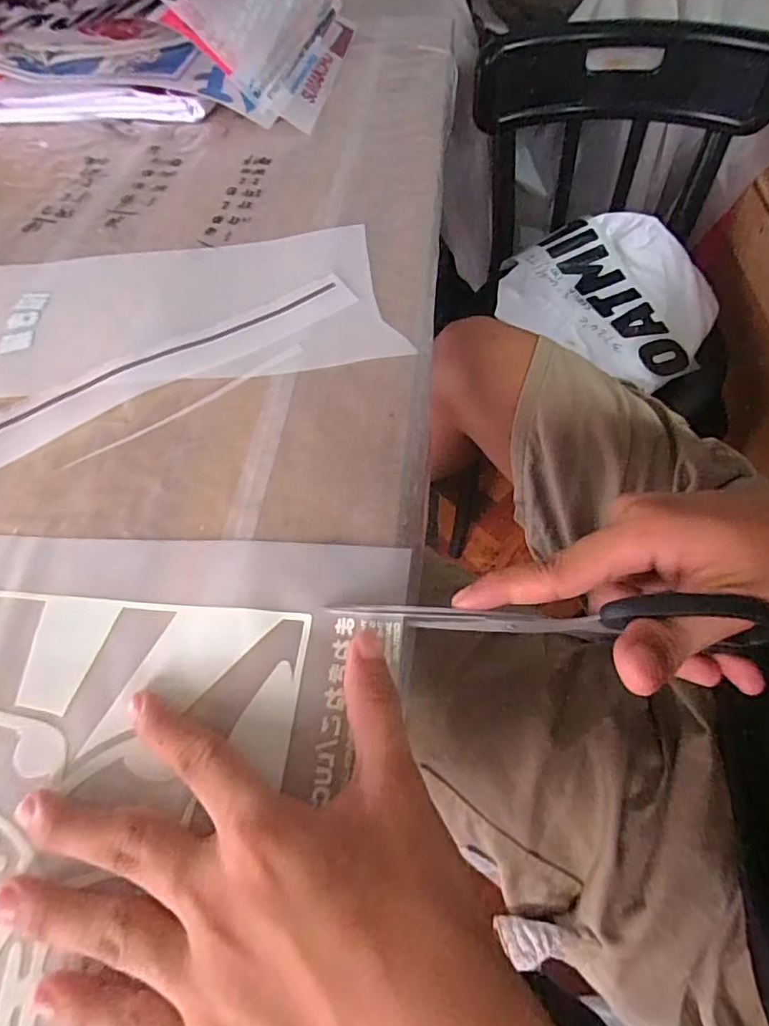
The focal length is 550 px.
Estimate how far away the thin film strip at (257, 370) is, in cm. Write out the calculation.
Opposite edges: (58, 468), (293, 367)
Physical span ≈ 15.4 cm
Span in the image = √((293 − 58)² + (468 − 367)²) = 256 px
Depth = focal length × physical span ÷ span in the image = 550 × 15.4 ÷ 256 = 33.1 cm
